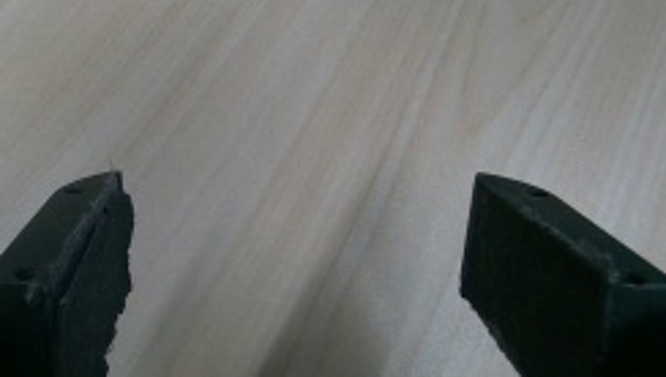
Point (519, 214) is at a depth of 0.090 m.
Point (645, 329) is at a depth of 0.074 m.
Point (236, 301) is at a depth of 0.128 m.
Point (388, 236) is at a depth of 0.141 m.
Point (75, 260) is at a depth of 0.069 m.
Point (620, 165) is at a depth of 0.161 m.
